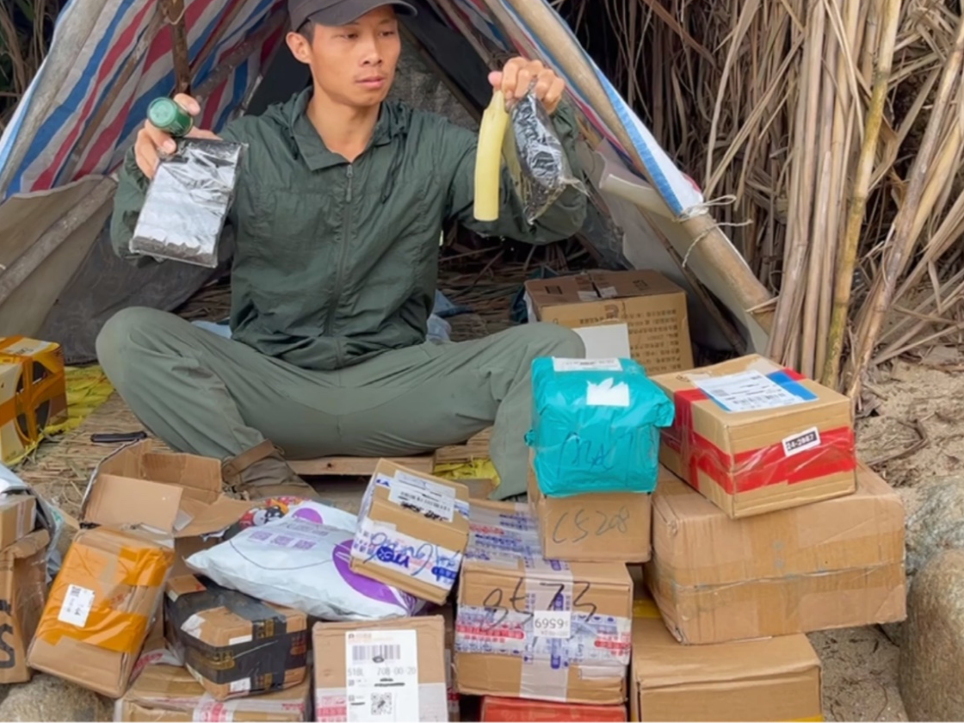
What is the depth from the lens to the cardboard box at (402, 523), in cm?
216.4
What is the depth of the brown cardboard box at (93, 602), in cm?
214.8
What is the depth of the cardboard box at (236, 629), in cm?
206.4
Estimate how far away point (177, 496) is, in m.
2.422
